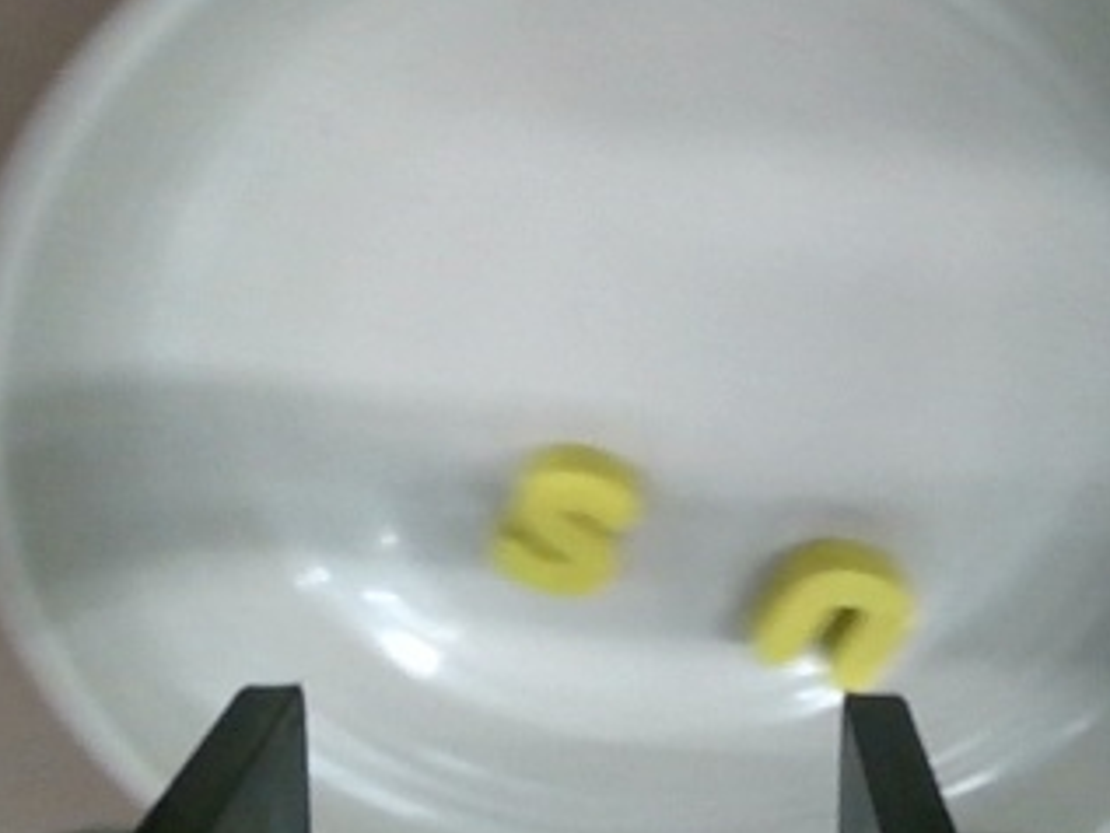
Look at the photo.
Q: If a label said the plate at pixel (744,145) is longer than the yellow letter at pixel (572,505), would the label be inaccurate?
A: no
Q: If someone subtracted the length of the yellow letter from the length of the plate at pixel (744,145) and got a positive number, did they make an error?
A: no
